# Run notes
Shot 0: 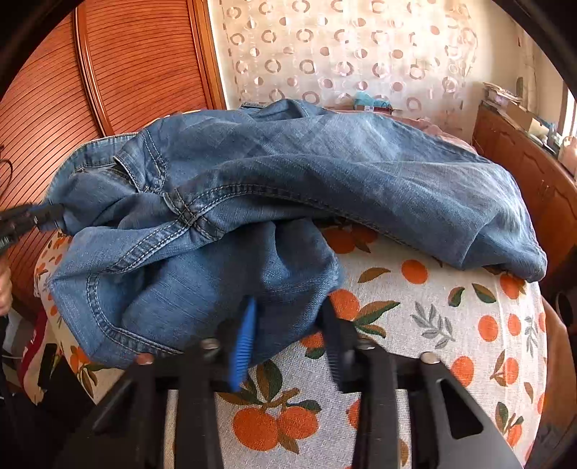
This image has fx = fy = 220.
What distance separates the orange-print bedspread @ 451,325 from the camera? 0.120 m
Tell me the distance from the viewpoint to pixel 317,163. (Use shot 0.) 0.137 m
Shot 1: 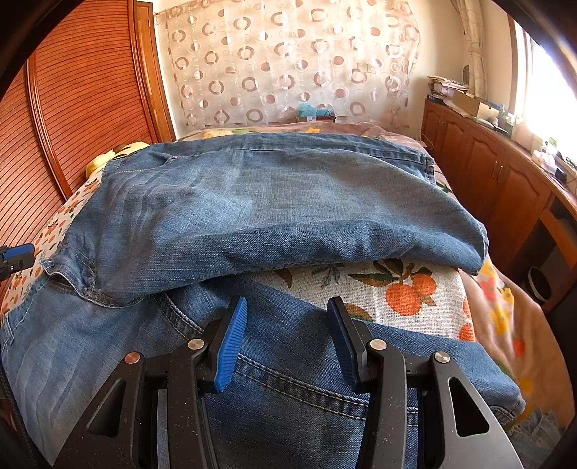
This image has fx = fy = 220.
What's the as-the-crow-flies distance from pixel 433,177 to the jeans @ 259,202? 0.222 m
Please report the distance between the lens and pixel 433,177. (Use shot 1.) 0.232 m
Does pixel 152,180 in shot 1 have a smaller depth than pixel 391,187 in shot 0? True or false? false
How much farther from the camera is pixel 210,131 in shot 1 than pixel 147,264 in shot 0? 1.018 m
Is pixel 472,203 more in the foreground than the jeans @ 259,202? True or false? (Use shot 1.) false
